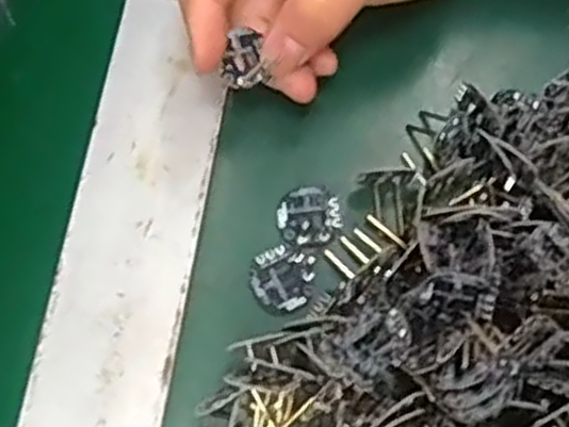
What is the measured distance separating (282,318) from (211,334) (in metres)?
0.026

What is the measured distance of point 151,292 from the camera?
306 millimetres

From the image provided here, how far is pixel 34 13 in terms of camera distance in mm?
351

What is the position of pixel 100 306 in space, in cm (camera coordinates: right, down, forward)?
(-6.7, 3.4, 30.4)

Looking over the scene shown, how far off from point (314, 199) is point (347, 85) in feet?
0.156

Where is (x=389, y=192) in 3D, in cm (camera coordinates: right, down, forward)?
(4.0, -0.8, 31.6)

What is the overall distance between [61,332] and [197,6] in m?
0.126

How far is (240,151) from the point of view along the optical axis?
321 mm

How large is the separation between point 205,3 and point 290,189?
0.078m

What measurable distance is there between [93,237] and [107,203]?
0.046 feet

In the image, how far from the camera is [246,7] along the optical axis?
1.028 feet

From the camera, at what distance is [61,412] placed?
0.962 feet

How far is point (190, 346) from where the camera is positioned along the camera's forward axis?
30.0 centimetres

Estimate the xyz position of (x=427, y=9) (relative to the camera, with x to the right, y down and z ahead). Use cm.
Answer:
(5.7, -8.1, 32.9)

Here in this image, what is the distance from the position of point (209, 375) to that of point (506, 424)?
0.333 feet

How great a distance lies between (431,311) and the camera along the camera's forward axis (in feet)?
0.948

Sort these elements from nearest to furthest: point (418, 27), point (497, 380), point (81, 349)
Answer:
point (497, 380) < point (81, 349) < point (418, 27)

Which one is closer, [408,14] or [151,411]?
[151,411]

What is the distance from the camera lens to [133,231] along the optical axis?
31.2cm

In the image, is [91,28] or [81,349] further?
[91,28]

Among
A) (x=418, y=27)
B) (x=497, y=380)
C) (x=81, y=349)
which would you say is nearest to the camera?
(x=497, y=380)

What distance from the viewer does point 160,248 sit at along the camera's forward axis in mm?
310

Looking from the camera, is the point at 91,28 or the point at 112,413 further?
the point at 91,28
